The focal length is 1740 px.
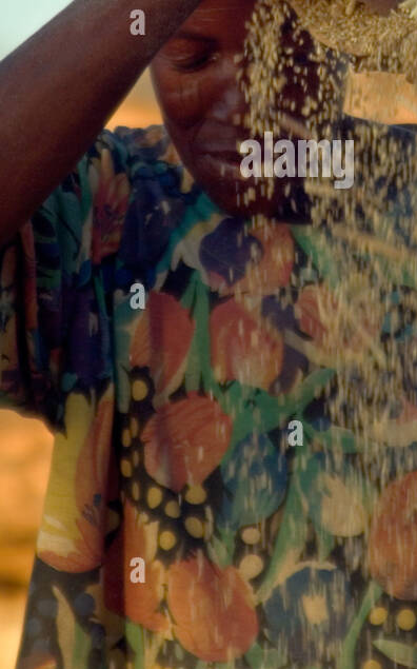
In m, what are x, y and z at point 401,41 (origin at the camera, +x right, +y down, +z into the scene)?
(0.19, -0.29, 1.73)

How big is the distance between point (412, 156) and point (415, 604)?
1.75 ft

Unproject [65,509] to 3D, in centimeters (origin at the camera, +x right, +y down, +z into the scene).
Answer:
(-17, 20, 206)

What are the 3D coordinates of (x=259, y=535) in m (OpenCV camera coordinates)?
(0.06, 0.23, 2.03)

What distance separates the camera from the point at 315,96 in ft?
6.76

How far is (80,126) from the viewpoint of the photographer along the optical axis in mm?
1841

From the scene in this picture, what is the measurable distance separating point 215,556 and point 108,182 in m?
0.49

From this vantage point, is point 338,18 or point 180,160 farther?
point 180,160

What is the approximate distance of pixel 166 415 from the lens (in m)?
2.10

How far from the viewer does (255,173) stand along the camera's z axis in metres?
2.08

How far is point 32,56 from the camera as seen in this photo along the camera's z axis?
1.84 metres

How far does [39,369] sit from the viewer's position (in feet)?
6.73

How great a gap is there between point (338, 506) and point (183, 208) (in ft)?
1.43

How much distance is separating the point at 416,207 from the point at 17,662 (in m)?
0.71

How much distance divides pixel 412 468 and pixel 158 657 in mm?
367

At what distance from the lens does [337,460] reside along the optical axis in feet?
6.67

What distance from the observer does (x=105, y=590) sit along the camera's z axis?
209 centimetres

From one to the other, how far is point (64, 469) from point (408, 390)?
41cm

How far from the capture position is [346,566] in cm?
201
